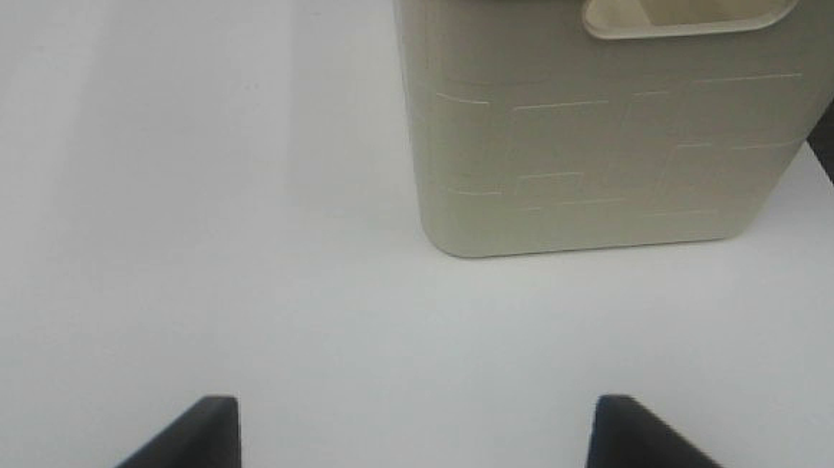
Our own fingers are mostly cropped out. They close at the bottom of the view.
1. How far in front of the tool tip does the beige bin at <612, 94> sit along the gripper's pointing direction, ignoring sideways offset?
24.3 centimeters
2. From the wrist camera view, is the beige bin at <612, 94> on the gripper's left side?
nope
